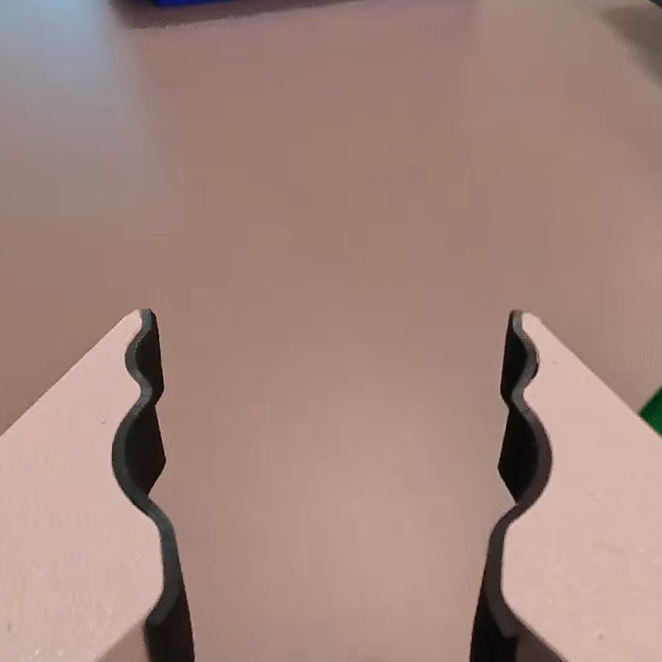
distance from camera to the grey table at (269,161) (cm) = 38.1
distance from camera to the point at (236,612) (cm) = 22.6
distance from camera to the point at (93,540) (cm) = 7.7
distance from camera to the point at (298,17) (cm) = 48.1
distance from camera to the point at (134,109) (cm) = 39.9
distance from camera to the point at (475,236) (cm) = 35.8
